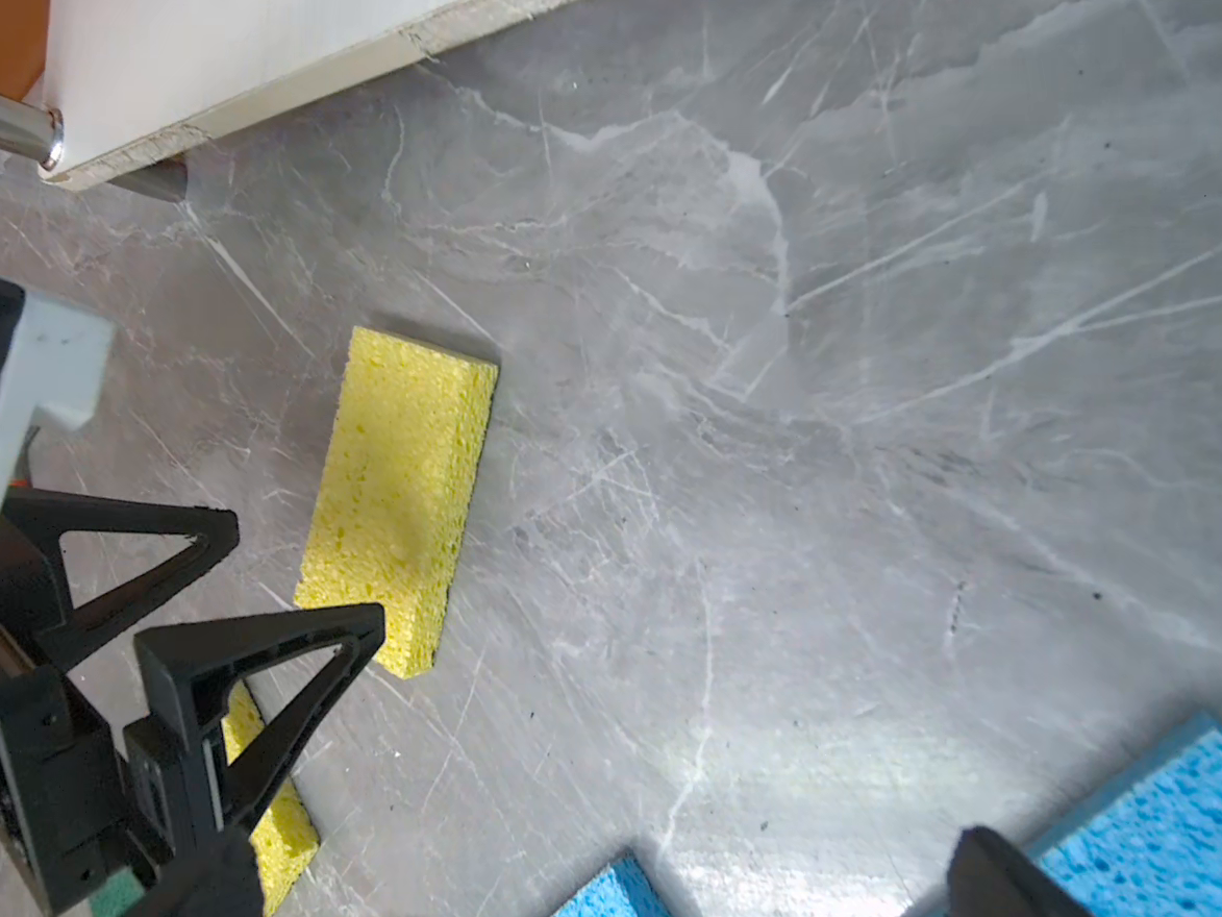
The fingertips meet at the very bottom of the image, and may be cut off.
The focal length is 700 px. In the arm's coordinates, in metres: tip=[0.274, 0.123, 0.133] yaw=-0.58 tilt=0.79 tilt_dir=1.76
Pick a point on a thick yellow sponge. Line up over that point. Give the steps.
Thick yellow sponge: pixel (385, 538)
Where the gripper would land: (860, 694)
Gap right in the picture ≈ -0.186 m
Gap up in the picture ≈ 0.037 m
Picture right, in the arm's axes = (cos(yaw), sin(yaw)) = (cos(-0.58), sin(-0.58)) = (0.836, -0.548)
Picture up, in the arm's axes = (-sin(yaw), cos(yaw)) = (0.548, 0.836)
Move = gap right × picture right + gap up × picture up = -0.186 × (0.836, -0.548) + 0.037 × (0.548, 0.836) = (-0.135, 0.133) m
New position = tip + move = (0.274, 0.123) + (-0.135, 0.133) = (0.139, 0.256) m
Distance to move = √((-0.135)² + 0.133²) = 0.190 m
Already lined up (within 0.02 m)? 0.190 ≥ 0.02, so no
